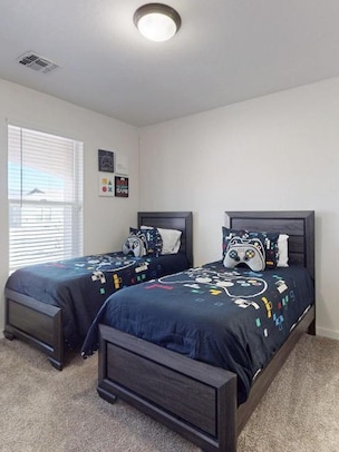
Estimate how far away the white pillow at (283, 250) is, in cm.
279.3
